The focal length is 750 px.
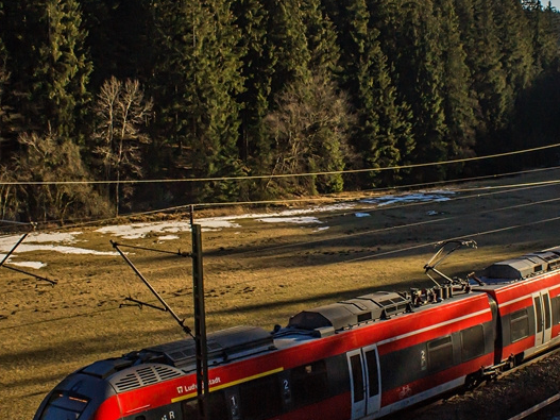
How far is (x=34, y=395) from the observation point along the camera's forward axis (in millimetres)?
24935

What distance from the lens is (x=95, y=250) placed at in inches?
1883

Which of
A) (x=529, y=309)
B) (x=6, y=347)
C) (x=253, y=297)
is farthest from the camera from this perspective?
(x=253, y=297)

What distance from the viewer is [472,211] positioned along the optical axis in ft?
204

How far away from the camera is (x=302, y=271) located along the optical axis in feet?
140

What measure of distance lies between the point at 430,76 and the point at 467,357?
203 ft

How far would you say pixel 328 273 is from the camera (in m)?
41.8

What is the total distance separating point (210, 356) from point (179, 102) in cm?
4566

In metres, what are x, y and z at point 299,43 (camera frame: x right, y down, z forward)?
(1.77, -14.95, 67.37)

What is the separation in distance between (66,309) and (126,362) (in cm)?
2122

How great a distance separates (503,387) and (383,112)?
180 ft

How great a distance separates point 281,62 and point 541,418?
52.1 metres

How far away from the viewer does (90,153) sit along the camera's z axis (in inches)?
2237

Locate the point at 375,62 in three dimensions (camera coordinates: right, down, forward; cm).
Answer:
(963, -1480, 7477)

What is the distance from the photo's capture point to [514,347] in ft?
73.4

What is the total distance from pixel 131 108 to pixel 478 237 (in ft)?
89.8

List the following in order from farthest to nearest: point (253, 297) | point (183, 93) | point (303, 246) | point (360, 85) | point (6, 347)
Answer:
point (360, 85) > point (183, 93) > point (303, 246) > point (253, 297) > point (6, 347)

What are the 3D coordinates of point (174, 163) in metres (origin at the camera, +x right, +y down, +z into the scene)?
(-8.33, -3.72, 60.53)

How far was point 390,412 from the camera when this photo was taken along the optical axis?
733 inches

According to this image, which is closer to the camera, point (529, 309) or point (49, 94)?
point (529, 309)

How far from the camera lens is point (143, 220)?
5543 centimetres

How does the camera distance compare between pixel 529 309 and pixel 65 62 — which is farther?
pixel 65 62

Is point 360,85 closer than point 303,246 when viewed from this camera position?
No
